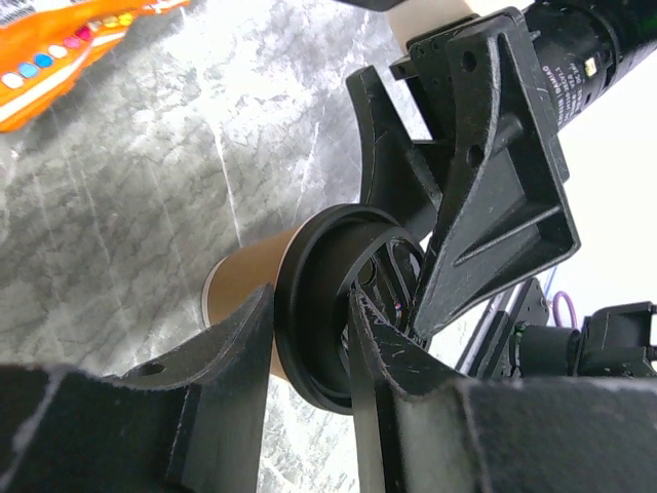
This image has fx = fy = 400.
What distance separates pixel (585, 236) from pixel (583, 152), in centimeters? Looks like 15.1 cm.
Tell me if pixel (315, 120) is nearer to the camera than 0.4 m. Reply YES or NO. YES.
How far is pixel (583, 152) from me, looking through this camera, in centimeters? About 57.3 cm.
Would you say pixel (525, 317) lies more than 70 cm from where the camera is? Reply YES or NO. NO.
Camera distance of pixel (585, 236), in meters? 0.650 m.
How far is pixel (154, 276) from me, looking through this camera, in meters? Roughly 0.208 m from the viewpoint.
